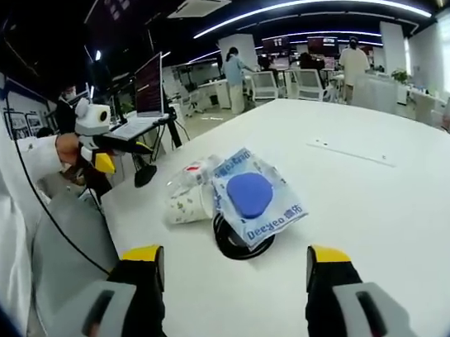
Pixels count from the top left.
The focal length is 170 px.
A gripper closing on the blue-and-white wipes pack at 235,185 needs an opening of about 12 cm.
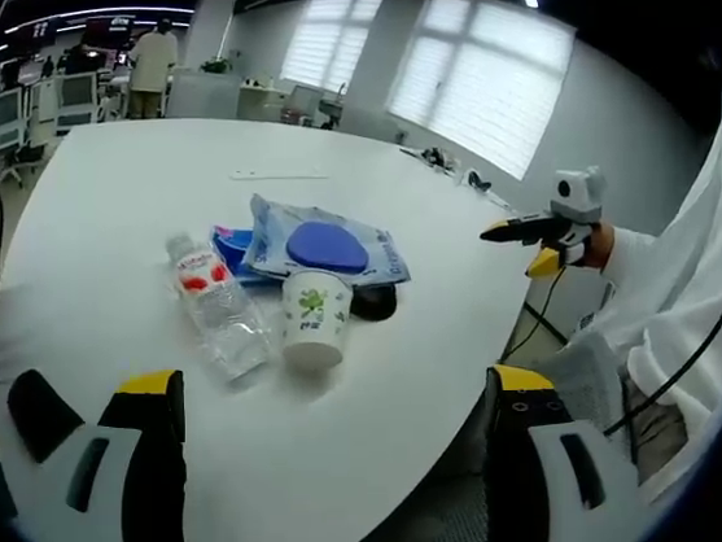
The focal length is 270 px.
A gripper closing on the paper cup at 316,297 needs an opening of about 6 cm.
